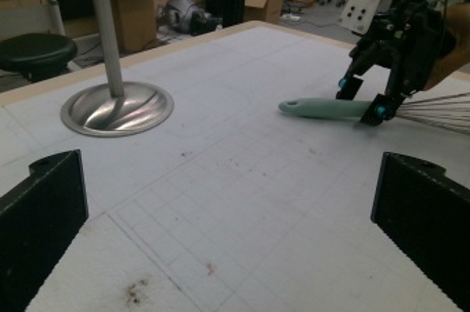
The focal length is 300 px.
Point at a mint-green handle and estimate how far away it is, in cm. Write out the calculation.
Position in the image: (310, 108)
Opposite edges: (279, 108), (367, 108)
Apparent size = 367 − 279 = 88 px
True size ≈ 10.9 cm
Depth = focal length × true size / apparent size = 300 × 10.9 / 88 = 37.2 cm
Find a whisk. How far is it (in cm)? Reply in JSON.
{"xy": [458, 113], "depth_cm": 42.2}
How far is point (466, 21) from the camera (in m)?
0.31
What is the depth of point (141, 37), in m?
2.28
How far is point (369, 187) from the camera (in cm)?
29.8
